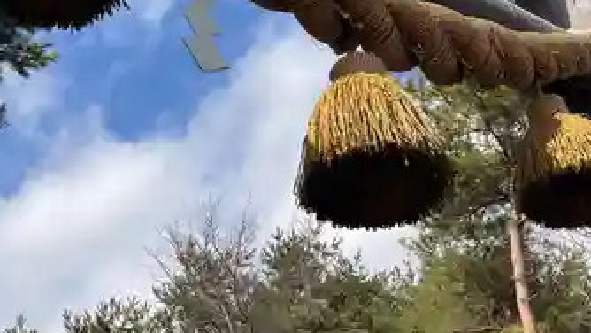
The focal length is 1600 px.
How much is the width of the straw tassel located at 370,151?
48 centimetres

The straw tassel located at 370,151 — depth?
422 centimetres

